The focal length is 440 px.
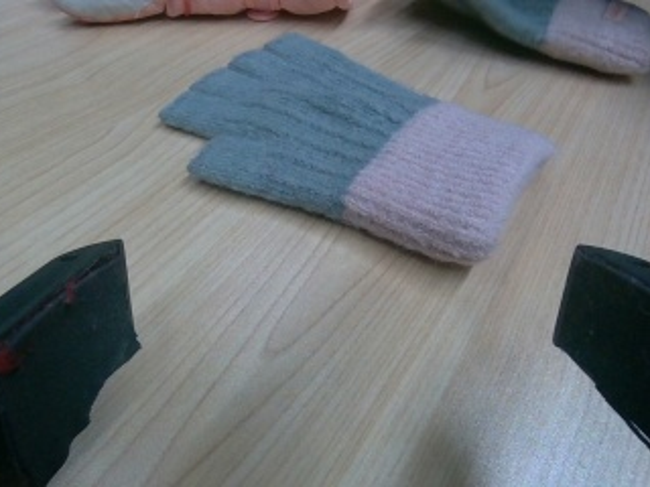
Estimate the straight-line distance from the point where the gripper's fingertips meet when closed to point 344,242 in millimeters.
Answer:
47

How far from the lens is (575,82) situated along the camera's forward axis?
0.246 metres

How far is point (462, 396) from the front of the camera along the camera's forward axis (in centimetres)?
12.4

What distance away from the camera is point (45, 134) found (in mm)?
196

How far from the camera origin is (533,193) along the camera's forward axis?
0.599 ft

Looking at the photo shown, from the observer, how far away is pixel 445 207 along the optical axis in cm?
14.8

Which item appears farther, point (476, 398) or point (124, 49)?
point (124, 49)

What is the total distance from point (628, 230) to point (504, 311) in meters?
0.069

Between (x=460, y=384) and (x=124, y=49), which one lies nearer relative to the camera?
(x=460, y=384)

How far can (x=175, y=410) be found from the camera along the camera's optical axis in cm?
11.6

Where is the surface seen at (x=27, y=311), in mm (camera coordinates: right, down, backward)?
(-43, 10, -62)

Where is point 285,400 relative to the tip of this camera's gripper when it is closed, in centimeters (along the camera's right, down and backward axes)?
(-1.5, 3.5, -0.6)

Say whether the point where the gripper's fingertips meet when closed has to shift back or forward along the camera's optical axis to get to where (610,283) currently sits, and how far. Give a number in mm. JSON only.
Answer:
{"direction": "back", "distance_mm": 36}

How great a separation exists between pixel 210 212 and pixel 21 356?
11.2 cm

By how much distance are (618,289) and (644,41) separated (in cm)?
23.5

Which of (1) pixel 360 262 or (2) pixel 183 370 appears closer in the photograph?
(2) pixel 183 370

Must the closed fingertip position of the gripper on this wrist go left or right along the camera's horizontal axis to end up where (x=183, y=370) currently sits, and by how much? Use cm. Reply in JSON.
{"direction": "left", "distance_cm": 4.4}

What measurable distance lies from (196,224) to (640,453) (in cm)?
15.0

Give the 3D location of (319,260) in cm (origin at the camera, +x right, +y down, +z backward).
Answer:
(-0.2, 0.6, -15.4)

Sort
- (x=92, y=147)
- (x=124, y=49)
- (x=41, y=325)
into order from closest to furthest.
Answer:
(x=41, y=325)
(x=92, y=147)
(x=124, y=49)

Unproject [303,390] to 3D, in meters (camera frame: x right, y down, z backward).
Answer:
(-0.006, 0.041, -0.122)

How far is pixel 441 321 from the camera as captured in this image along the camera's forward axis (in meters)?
0.140

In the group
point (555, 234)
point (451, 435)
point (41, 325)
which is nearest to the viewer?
point (41, 325)

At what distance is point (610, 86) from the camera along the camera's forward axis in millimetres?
246

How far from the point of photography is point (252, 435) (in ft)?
0.372

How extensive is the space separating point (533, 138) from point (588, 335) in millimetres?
112

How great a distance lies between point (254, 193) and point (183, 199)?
2.9cm
